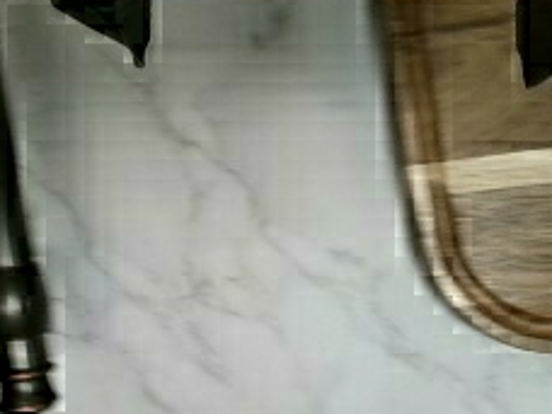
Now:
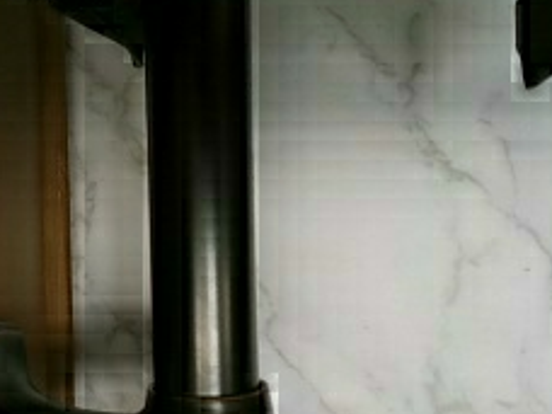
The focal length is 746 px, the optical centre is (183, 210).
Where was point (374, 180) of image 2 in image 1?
[138, 152]
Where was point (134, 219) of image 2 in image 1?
out of view
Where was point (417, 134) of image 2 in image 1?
[159, 119]
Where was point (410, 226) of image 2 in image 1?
[163, 177]
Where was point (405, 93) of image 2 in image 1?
[151, 96]
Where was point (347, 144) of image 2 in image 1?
[120, 131]
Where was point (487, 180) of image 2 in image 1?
[205, 144]
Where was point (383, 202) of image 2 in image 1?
[146, 165]
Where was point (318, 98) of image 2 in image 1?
[99, 105]
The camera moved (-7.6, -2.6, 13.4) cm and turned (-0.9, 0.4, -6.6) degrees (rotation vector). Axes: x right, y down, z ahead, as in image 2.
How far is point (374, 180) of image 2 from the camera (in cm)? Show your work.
Match in image 1: (138, 152)
Lens distortion: small
With the camera's turn undone = (138, 152) rotated by (0.9, -0.4, 6.6) degrees = (140, 135)
Disparity in x = 140 − 374 = -234 px
Pixels from centre = 140 − 183 = -43 px
Depth = (focal length × move right − pixels from centre × move ahead) / disparity = (746 × (-7.6) − (-43) × 13.4) / (-234) = (-5669.6 − (-576.2)) / (-234) = -5093.4 / (-234) = 21.8 cm
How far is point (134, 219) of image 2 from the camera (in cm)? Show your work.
Match in image 1: out of view, so can't triangulate
Estimated depth ≈ 22.7 cm
